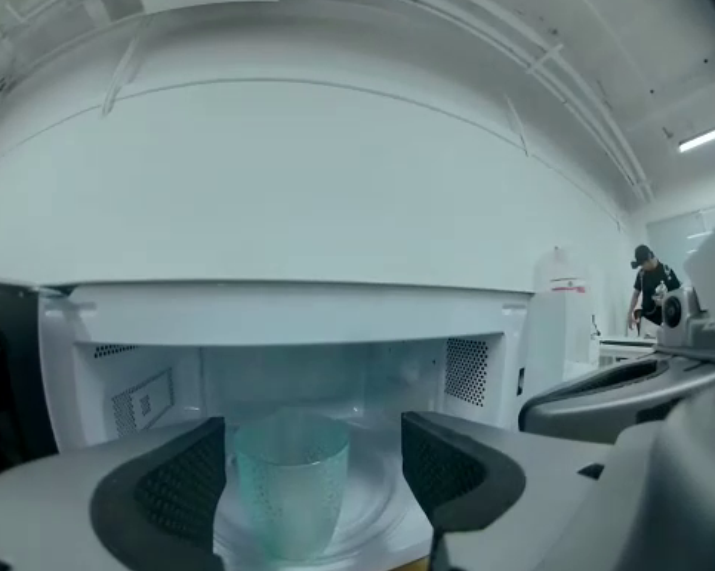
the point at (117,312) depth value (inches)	2.6
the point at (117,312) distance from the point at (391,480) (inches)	11.0
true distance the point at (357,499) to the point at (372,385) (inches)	7.3
